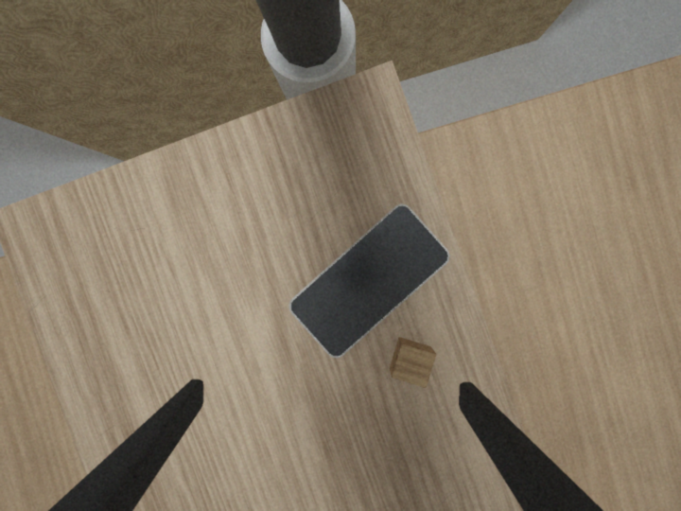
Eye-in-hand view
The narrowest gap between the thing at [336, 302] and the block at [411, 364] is 2.3 centimeters.
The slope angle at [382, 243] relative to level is 0 degrees.
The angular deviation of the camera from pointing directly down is 3 degrees.
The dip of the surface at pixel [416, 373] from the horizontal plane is 0 degrees.
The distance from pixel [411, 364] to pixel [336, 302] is 9.2 centimeters.
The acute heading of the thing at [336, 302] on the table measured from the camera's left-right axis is 42 degrees.
